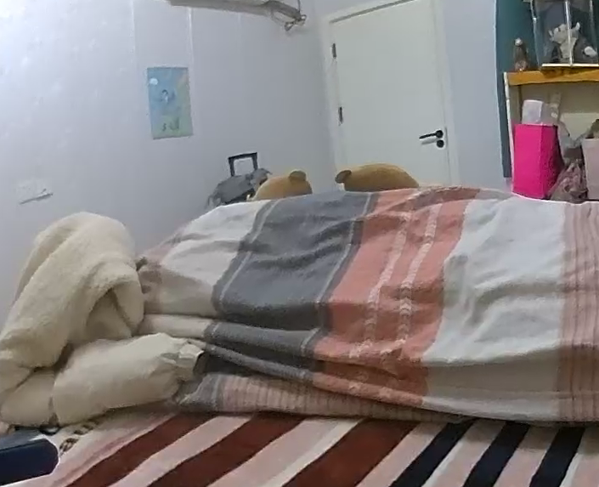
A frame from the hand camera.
- the camera and the spot at (535, 48) more than 4 ft apart?
(a) Yes (b) No
- (a) Yes
- Q: distance between the spot at (26, 145) and the spot at (71, 440)?
(a) 18.4 ft (b) 6.2 ft (c) 10.7 ft (d) 31.6 ft
- (b) 6.2 ft
- Give the depth of the spot at (270, 155) relative to the camera.
(a) 10.9 ft (b) 15.9 ft
- (a) 10.9 ft
- i need the depth for the spot at (71, 440)
(a) 1.5 ft (b) 3.8 ft (c) 0.9 ft (d) 2.4 ft
- (d) 2.4 ft
- Need the closer of the spot at (573, 2) and the spot at (217, 373) to the camera.
(a) the spot at (573, 2) (b) the spot at (217, 373)
- (b) the spot at (217, 373)
- the spot at (26, 145) vs the spot at (229, 332), which is further away
(a) the spot at (26, 145) (b) the spot at (229, 332)
- (a) the spot at (26, 145)
